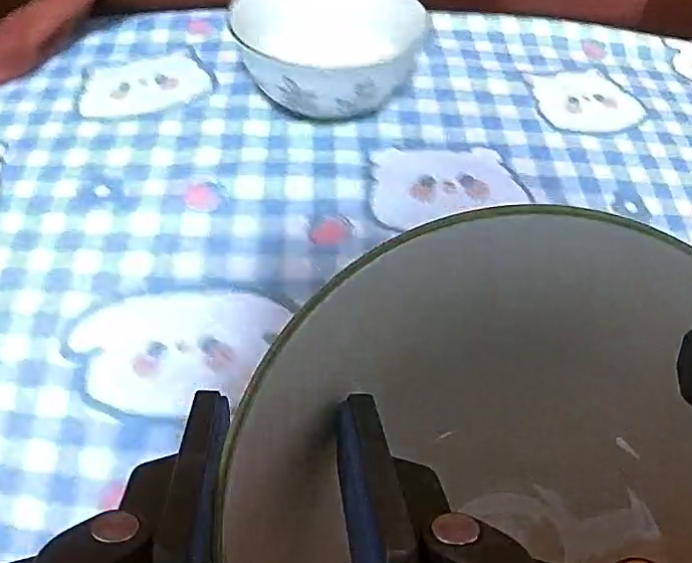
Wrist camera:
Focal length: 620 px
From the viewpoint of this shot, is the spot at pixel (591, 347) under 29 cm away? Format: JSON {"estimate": true}
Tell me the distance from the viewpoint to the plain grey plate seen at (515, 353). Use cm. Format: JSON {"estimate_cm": 14.0}
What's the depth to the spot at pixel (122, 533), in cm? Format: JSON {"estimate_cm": 7.3}
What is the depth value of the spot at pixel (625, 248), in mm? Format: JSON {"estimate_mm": 129}
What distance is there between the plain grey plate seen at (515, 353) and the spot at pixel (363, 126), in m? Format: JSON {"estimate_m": 0.292}
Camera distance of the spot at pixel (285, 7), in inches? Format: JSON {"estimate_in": 15.5}
